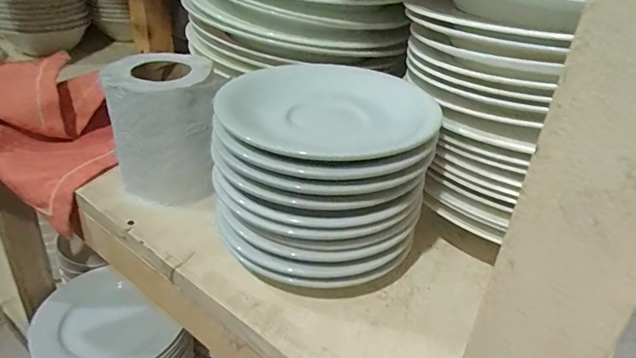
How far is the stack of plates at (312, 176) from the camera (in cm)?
31.2
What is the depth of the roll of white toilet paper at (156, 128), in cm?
36.9
